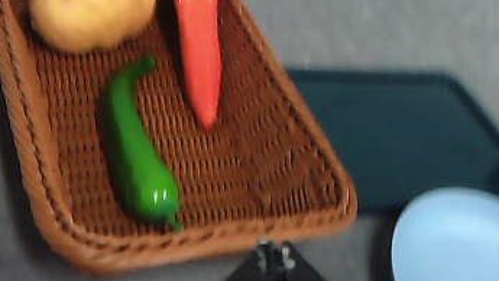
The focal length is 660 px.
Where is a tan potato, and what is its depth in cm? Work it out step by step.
Position in the image: (90, 5)
Edges: (29, 9), (154, 1)
Apparent size = √((154 − 29)² + (9 − 1)²) = 125 px
Physical size ≈ 8.9 cm
Depth = focal length × physical size / apparent size = 660 × 8.9 / 125 = 47.0 cm
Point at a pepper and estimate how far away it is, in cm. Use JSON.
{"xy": [136, 151], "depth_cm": 40.0}
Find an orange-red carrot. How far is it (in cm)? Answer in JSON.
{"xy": [197, 35], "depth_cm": 49.3}
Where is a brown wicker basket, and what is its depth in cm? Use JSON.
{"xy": [32, 145], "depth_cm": 35.0}
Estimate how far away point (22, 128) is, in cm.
35.3
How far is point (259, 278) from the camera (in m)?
0.112
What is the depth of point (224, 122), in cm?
49.8
